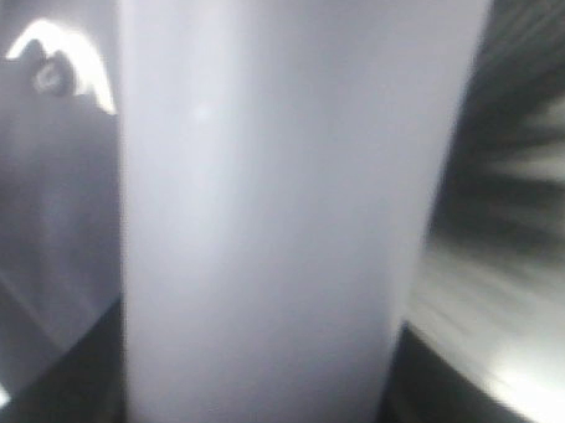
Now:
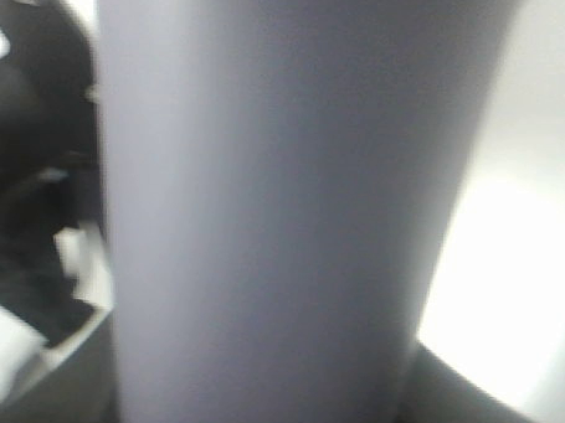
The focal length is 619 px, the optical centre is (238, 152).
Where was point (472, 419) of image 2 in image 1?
on the gripper
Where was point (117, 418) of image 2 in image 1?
on the gripper
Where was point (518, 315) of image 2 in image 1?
out of view
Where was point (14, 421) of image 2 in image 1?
on the gripper
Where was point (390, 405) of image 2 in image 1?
on the gripper
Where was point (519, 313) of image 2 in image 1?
out of view
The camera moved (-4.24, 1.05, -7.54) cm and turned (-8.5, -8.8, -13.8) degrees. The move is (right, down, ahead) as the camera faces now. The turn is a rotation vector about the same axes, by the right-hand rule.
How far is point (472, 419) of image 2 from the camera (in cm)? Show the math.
Same point in image 1: it moves with the camera, so can't triangulate
Depth ~ 6.9 cm
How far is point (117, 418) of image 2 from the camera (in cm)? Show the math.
Same point in image 1: it moves with the camera, so can't triangulate
Depth ~ 7.0 cm
